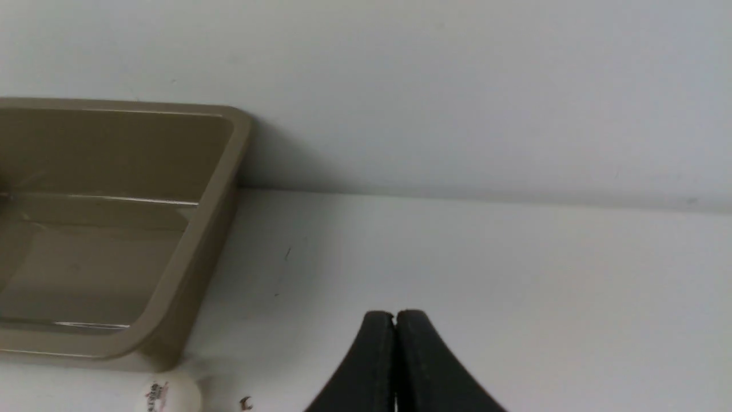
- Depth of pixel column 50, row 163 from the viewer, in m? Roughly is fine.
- approx. 0.48 m
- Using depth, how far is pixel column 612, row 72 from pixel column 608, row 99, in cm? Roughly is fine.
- approx. 2 cm
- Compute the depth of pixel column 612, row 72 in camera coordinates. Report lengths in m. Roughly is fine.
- approx. 0.36 m
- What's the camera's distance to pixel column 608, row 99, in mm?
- approx. 379 mm
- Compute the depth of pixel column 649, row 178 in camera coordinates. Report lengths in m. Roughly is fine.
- approx. 0.43 m
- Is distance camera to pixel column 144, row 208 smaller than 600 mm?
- yes
